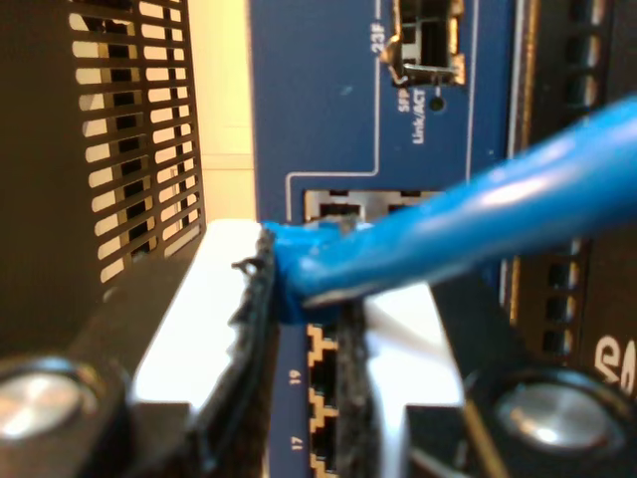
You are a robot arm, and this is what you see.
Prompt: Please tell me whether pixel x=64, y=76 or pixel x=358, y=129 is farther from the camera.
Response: Pixel x=64, y=76.

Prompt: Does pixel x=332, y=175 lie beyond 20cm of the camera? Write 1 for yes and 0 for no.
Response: 0

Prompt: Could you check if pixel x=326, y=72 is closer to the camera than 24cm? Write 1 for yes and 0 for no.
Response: 1

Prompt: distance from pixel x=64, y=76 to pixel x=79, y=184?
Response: 6.2cm.

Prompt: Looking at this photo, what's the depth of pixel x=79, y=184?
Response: 36.3cm.

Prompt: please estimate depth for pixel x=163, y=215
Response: 49.5cm.

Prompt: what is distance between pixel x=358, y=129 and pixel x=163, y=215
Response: 40.1cm.

